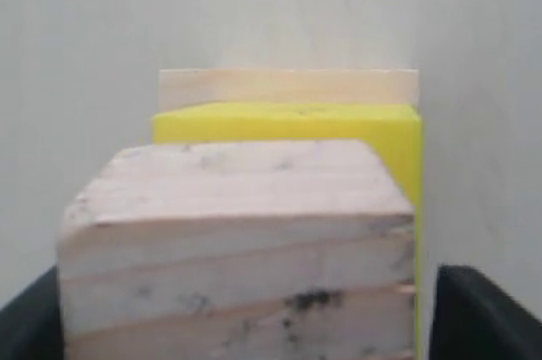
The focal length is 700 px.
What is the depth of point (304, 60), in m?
0.29
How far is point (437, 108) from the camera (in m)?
0.28
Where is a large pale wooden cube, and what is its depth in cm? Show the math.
Location: (237, 301)
Edges: (64, 320), (413, 320)
Size in pixels = 413 − 64 = 349 px
True size ≈ 4.8 cm
Distance = focal length × true size / size in pixels = 700 × 4.8 / 349 = 9.6 cm
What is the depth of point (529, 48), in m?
0.28
